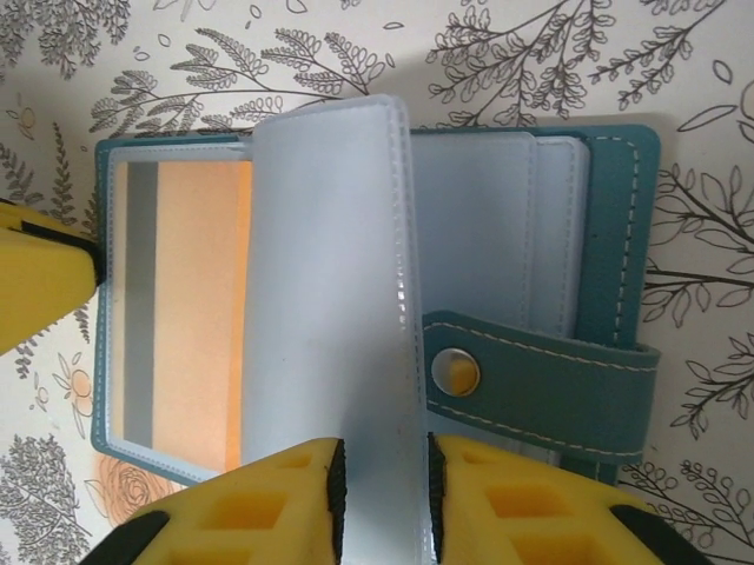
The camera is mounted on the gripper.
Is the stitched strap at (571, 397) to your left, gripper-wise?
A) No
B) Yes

A) No

